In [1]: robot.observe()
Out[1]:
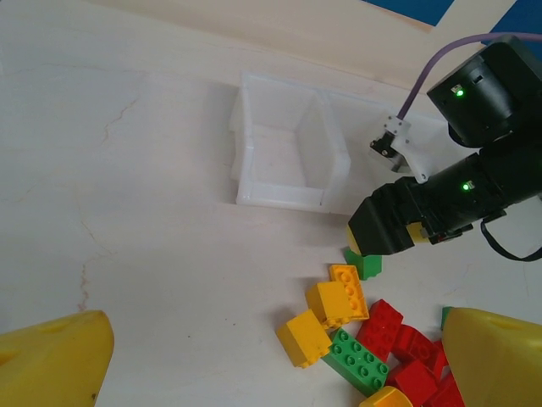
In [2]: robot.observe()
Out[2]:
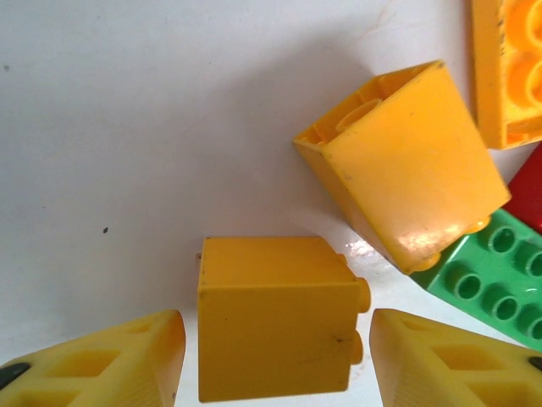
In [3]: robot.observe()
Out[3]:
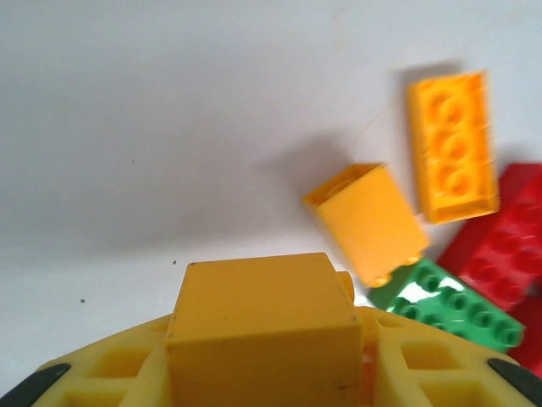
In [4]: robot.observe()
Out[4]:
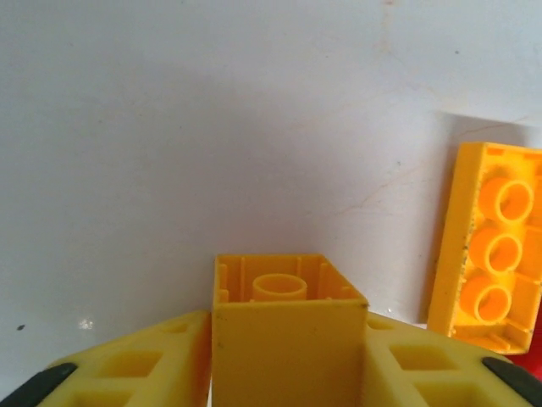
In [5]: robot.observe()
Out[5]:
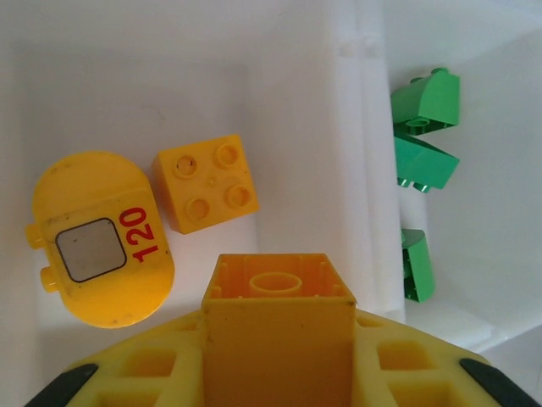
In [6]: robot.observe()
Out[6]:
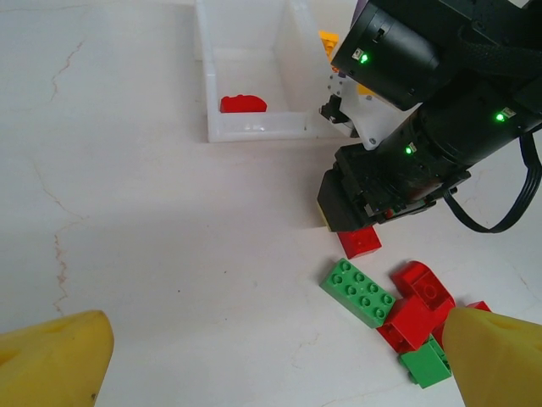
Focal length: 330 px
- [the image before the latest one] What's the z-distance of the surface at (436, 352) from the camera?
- around 2.6 in
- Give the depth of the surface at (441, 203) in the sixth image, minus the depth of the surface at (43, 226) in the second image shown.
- 12.0 in
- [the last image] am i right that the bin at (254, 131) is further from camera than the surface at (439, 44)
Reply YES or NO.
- YES
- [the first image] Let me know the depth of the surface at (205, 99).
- around 19.8 in
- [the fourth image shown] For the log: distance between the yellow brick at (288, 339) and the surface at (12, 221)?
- around 2.9 in
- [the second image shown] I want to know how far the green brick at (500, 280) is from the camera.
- around 3.9 in
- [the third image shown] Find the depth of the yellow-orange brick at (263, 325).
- around 2.4 in
